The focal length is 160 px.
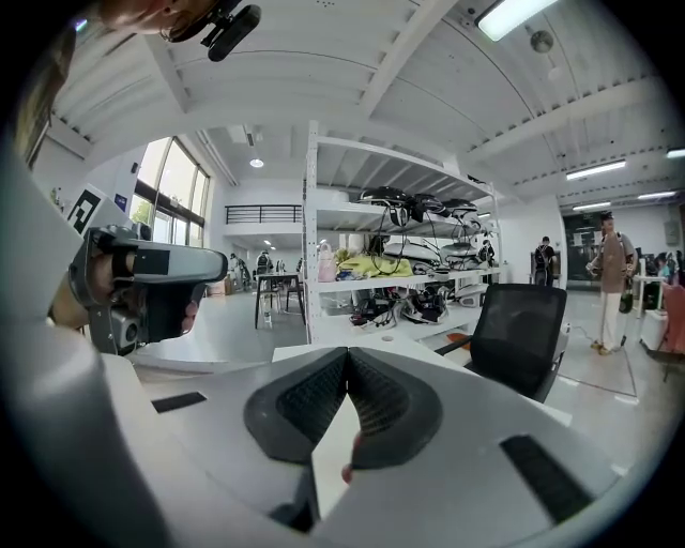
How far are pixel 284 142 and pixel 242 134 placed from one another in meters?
1.411

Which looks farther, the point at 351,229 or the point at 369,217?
the point at 351,229

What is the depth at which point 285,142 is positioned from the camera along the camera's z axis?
176.87 inches

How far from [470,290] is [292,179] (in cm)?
757.0

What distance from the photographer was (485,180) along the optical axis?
2136mm

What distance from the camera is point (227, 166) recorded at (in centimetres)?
467.4

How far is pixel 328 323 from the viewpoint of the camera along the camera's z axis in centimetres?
121.4

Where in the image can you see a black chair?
[518,320]

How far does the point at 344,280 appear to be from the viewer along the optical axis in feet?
2.868

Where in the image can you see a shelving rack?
[369, 285]

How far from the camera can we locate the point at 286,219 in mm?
6555

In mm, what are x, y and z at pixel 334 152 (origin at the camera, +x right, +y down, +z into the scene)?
(-83, -752, 916)

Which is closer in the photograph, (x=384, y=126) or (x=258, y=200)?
(x=384, y=126)

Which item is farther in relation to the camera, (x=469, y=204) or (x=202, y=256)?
(x=469, y=204)

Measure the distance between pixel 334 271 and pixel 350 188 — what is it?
1020mm

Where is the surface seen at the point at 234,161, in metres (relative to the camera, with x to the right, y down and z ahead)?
(-4.379, -4.184, 4.856)

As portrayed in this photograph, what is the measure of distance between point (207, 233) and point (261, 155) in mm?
3553

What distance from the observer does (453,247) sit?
57.76 inches

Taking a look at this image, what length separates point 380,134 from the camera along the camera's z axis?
1.551 m
